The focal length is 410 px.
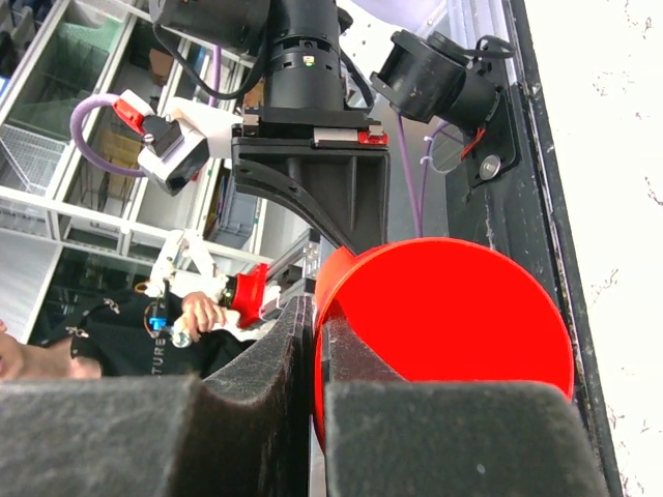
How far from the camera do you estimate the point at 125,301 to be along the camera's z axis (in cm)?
110.5

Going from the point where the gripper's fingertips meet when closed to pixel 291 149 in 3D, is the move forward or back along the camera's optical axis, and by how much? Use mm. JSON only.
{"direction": "forward", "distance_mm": 101}

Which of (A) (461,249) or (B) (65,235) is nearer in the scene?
(A) (461,249)

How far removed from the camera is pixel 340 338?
98 mm

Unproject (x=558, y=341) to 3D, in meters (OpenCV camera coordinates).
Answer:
(0.078, 0.031, 0.140)

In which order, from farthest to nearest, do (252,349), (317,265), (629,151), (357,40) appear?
(317,265) → (357,40) → (629,151) → (252,349)

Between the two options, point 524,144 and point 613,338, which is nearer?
point 613,338

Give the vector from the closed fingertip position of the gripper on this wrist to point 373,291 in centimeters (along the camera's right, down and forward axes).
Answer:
(2.2, -0.3, 1.9)

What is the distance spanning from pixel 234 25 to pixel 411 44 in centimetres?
23.0

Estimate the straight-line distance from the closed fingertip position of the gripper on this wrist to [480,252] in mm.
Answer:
64

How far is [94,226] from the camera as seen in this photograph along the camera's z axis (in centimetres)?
209.0

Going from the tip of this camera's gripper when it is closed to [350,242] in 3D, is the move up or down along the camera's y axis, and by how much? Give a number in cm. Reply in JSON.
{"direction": "up", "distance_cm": 2.5}

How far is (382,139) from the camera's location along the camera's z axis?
0.27 metres

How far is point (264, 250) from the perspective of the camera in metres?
2.23

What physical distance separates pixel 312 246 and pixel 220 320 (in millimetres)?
364

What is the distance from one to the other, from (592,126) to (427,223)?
229 mm

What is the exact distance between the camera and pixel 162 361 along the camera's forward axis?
1092mm

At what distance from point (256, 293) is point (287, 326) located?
3.247 feet

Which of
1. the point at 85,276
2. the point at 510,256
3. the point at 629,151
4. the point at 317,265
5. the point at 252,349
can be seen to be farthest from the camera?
the point at 85,276

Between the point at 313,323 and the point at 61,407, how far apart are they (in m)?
0.08

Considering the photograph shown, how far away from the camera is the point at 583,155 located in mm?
371

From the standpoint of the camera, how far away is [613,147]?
34.8 centimetres

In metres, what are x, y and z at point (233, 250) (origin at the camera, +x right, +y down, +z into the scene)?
(-0.535, -0.007, 2.153)

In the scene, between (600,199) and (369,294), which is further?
(600,199)

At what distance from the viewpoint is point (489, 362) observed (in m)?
0.16

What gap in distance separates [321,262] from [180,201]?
1640 millimetres

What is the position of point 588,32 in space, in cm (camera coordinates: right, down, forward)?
(25.5, -21.9, 40.1)
